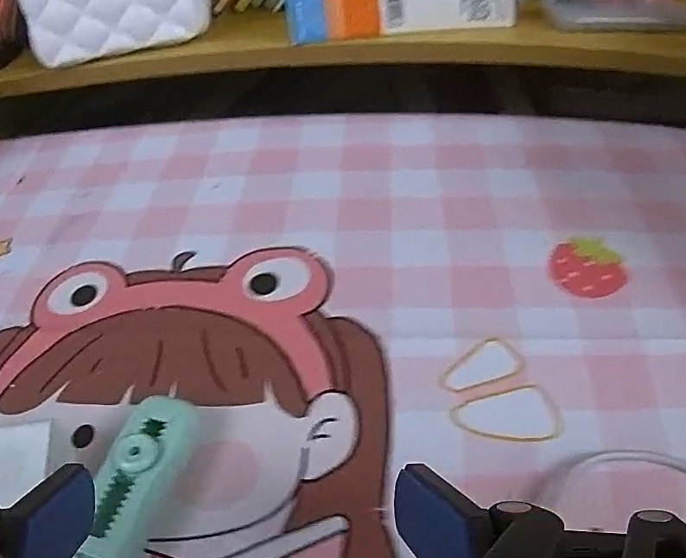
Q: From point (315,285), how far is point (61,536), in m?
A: Approximately 0.187 meters.
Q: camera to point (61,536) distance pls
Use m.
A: Approximately 0.103 meters.
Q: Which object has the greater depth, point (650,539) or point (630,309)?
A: Point (630,309).
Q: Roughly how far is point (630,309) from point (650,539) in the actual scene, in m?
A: Approximately 0.197 meters.
